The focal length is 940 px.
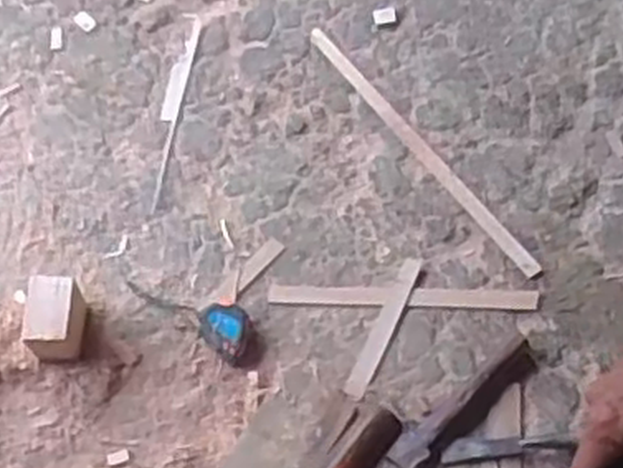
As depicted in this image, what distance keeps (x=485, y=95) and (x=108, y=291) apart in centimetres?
67.8

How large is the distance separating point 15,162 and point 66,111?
4.57 inches

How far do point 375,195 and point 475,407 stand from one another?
0.38m

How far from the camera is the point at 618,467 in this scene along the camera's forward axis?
0.55 meters

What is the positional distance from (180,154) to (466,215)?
0.46 m

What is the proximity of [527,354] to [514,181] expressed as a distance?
0.29 m

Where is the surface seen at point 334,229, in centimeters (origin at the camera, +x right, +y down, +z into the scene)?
(3.7, -0.6, 146.9)

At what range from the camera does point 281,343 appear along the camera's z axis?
139.8cm

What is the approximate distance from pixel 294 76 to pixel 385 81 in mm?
150

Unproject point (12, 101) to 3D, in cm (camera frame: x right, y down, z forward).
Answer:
(-47.5, -20.7, 156.6)

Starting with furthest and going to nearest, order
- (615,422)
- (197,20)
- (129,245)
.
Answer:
(197,20) → (129,245) → (615,422)

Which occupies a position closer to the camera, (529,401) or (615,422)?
(615,422)

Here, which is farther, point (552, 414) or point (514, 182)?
point (514, 182)

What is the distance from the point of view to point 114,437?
134.6 centimetres

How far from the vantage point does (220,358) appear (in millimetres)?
1378

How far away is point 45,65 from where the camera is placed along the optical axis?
159.0 cm

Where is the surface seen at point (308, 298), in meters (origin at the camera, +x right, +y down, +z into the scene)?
(-0.004, 0.099, 1.422)

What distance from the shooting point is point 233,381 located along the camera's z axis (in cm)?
136.7

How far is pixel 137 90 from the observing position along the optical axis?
1566 millimetres

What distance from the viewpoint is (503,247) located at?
1441 mm

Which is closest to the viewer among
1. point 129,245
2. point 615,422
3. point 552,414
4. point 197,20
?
point 615,422

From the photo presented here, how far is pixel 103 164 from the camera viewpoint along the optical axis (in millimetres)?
1518

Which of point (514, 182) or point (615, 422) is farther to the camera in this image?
point (514, 182)
